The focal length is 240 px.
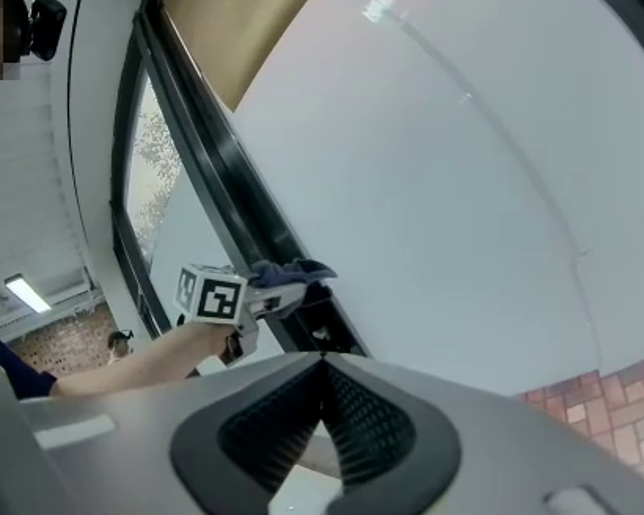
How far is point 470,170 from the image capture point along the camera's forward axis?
10.77 inches

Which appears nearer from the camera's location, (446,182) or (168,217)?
(446,182)

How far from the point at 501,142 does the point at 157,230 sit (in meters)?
1.493

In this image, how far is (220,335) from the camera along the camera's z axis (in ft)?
1.043

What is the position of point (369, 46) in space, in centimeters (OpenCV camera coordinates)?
(7.4, -32.3, 28.2)

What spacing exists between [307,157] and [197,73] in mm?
491

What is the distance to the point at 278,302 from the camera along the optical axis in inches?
14.32

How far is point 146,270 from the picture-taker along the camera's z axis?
5.471ft

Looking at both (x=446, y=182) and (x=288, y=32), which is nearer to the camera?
(x=446, y=182)

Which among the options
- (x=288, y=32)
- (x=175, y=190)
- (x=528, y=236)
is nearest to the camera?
(x=528, y=236)

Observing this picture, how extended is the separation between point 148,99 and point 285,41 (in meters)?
1.053

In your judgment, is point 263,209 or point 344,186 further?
point 263,209

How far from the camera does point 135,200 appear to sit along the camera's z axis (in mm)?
1369

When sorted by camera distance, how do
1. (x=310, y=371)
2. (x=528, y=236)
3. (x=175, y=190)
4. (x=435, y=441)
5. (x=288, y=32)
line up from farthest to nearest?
1. (x=175, y=190)
2. (x=288, y=32)
3. (x=528, y=236)
4. (x=310, y=371)
5. (x=435, y=441)

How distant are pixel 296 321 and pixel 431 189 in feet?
1.251

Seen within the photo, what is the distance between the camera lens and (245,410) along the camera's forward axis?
0.213 feet

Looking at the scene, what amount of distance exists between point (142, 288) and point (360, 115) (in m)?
2.028

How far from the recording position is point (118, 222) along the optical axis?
1.660 metres

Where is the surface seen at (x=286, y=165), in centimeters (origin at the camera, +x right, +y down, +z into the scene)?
(-7.2, -18.7, 45.8)

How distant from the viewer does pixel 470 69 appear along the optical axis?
0.223 metres

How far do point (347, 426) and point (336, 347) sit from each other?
43.9 cm

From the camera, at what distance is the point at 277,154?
46.3 cm

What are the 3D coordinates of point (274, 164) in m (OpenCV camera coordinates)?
(-0.102, -0.198, 0.476)
